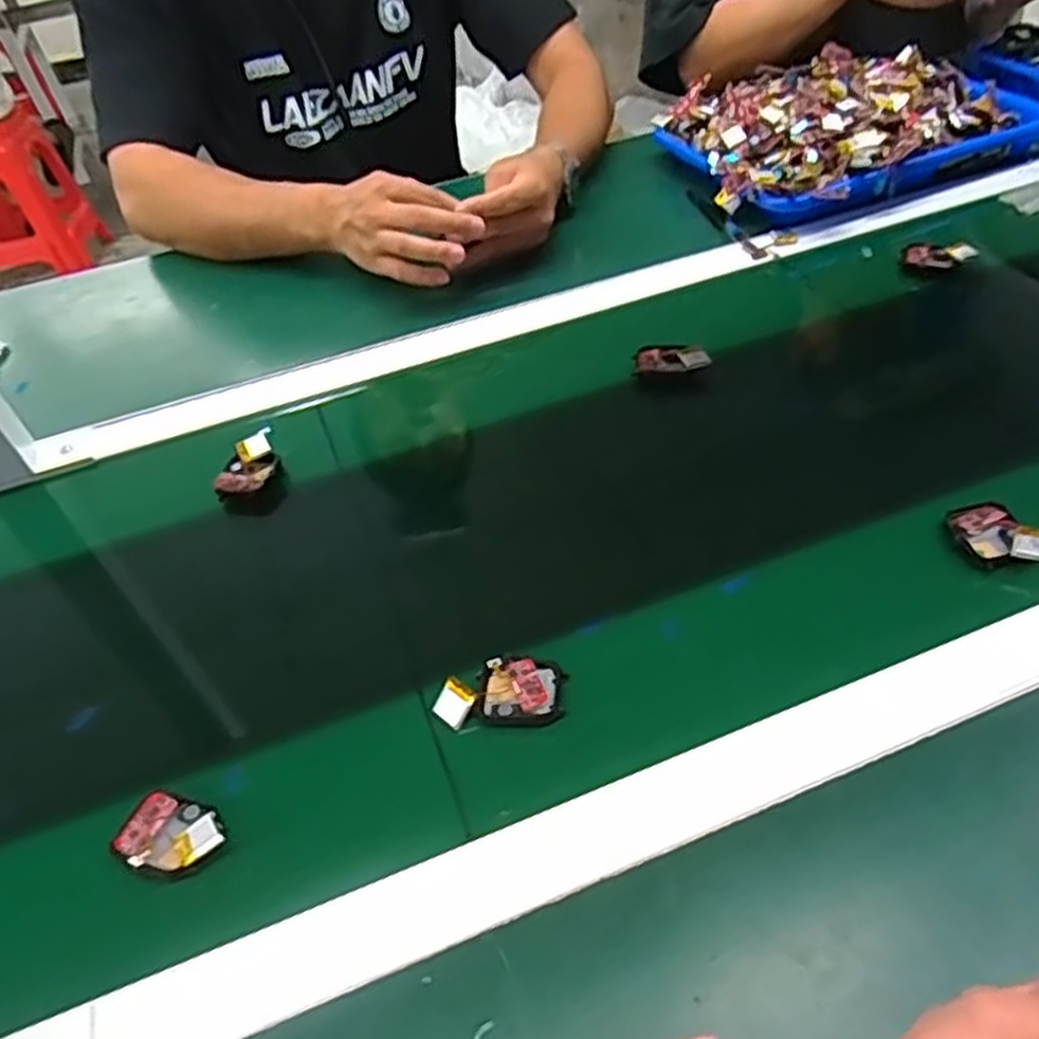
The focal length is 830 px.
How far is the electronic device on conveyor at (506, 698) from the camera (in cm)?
43.5
